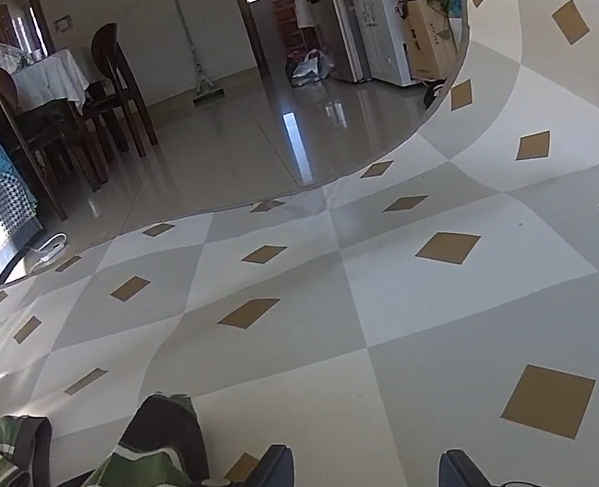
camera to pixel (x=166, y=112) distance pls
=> 4.47 meters
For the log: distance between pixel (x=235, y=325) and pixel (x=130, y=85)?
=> 2.92 meters
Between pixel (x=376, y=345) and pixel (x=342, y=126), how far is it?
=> 2.14 meters
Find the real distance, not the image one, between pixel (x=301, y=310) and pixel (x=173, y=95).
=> 4.57 meters
